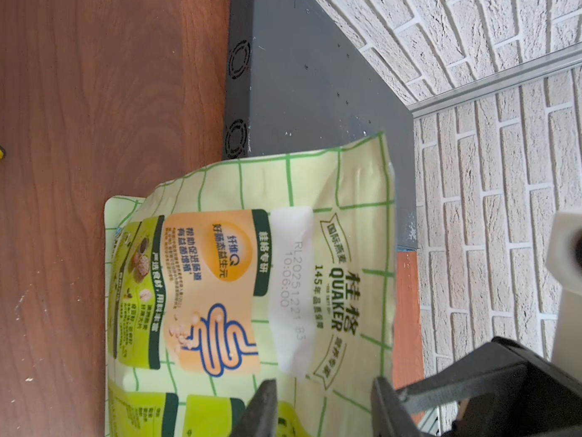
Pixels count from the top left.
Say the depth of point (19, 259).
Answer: 196 mm
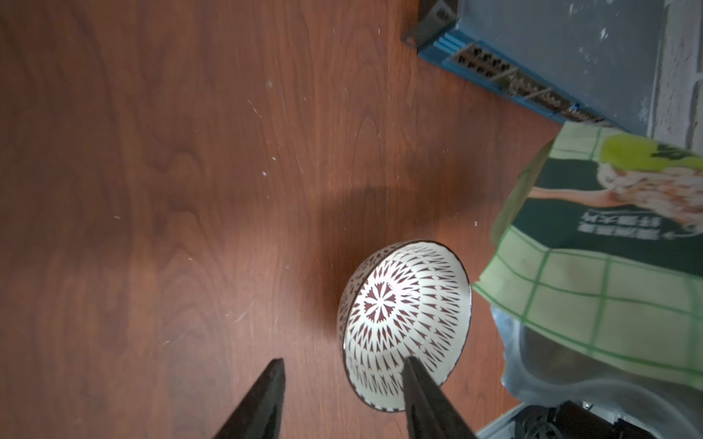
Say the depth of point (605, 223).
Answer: 141 mm
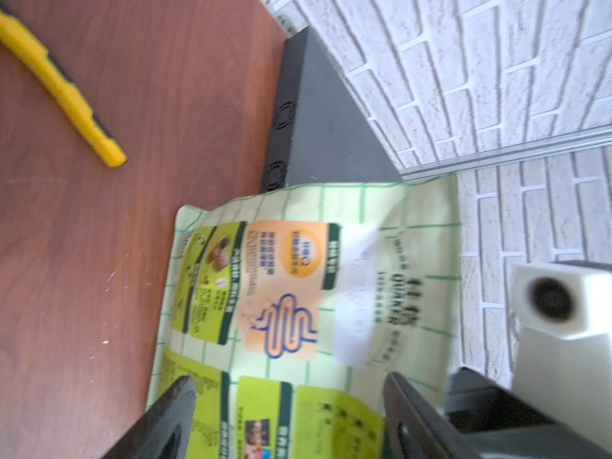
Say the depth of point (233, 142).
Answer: 289 mm
